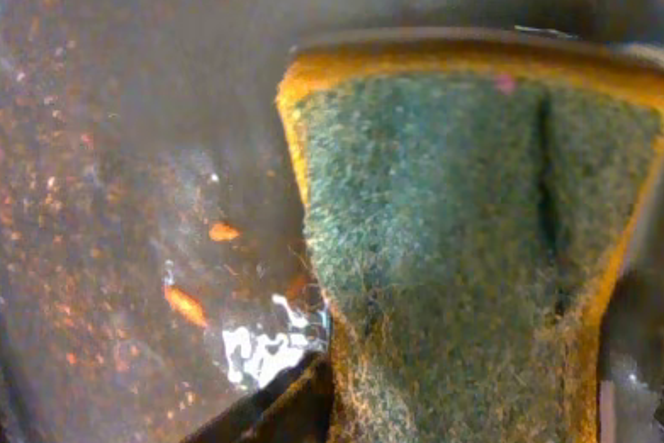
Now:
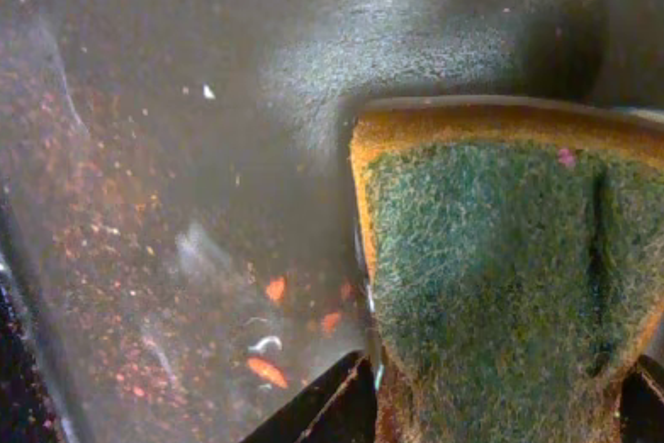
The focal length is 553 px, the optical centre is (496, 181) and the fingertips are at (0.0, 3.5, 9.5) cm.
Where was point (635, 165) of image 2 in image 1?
[584, 91]
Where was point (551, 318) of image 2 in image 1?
[499, 261]
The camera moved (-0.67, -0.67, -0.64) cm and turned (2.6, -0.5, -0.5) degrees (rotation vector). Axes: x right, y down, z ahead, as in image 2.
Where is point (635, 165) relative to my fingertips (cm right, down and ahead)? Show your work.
Same point in image 1: (584, 91)
Lens distortion: small
With the camera's turn undone = (584, 91) rotated by (-2.6, 0.5, 0.5) degrees = (589, 117)
Disparity in y = 117 − 165 = -48 px
Pixels from centre = 117 − 181 = -64 px
Depth = (focal length × move down − pixels from centre × move ahead) / disparity = (553 × (-0.67) − (-64) × (-0.64)) / (-48) = (-370.51 − 40.96) / (-48) = -411.47 / (-48) = 8.6 cm
Right of the camera = (x − centre x) × depth / focal length = (635 − 496) × 8.6 / 553 = 2.2 cm
Down from the camera = (y − centre y) × depth / focal length = (165 − 181) × 8.6 / 553 = -0.2 cm
From the fingertips = (right, down, depth) − fingertips = (2.2, -0.2, 8.6) − (0.0, 3.5, 9.5) = (2.2, -3.7, -0.9) cm
Between the fingers? no
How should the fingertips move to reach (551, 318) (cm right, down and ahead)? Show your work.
Same point in image 1: (499, 261)
Lens distortion: small
With the camera's turn undone = (499, 261) rotated by (-2.6, 0.5, 0.5) degrees = (503, 287)
Disparity in x = 503 − 551 = -48 px
Pixels from centre = 503 − 496 = 7 px
Depth = (focal length × move right − pixels from centre × move ahead) / disparity = (553 × (-0.67) − 7 × (-0.64)) / (-48) = (-370.51 − (-4.48)) / (-48) = -366.03 / (-48) = 7.6 cm
Right of the camera = (x − centre x) × depth / focal length = (551 − 496) × 7.6 / 553 = 0.8 cm
Down from the camera = (y − centre y) × depth / focal length = (318 − 181) × 7.6 / 553 = 1.9 cm
From the fingertips = (right, down, depth) − fingertips = (0.8, 1.9, 7.6) − (0.0, 3.5, 9.5) = (0.8, -1.6, -1.9) cm
Between the fingers? no
